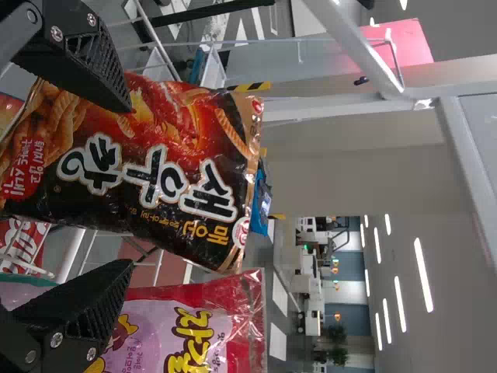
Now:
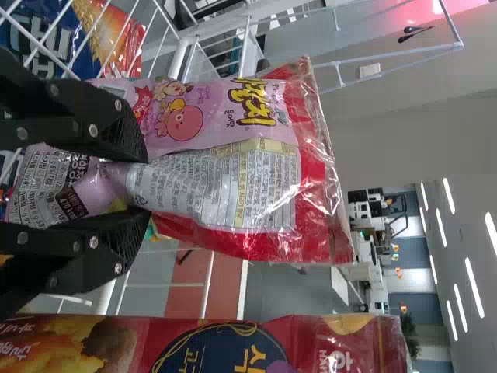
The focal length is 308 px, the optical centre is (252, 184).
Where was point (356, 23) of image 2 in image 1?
[318, 57]
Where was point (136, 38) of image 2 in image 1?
hidden
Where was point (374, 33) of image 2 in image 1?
[334, 69]
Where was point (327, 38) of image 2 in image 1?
[290, 66]
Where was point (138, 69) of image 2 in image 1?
hidden
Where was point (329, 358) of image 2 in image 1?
out of view
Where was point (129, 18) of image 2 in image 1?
hidden
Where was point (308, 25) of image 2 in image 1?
[273, 49]
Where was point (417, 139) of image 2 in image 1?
[363, 178]
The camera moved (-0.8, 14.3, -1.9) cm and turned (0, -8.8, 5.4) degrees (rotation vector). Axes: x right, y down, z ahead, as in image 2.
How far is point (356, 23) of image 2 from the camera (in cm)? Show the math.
Match in image 1: (318, 57)
Lens distortion: small
With the camera's turn undone = (318, 57) rotated by (0, 8.8, -5.4) degrees = (356, 43)
Shift in y = 43 - 23 = 20 px
Pixels from centre = 43 - 184 = -141 px
Depth = (focal length * move down - pixels from centre * move ahead) / shift = (308 * 14.3 - (-141) * (-1.9)) / 20 = (4404.4 - 267.9) / 20 = 4136.5 / 20 = 206.8 cm
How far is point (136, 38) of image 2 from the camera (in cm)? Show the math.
Match in image 1: hidden, so can't triangulate
Depth by eye: about 34.4 cm
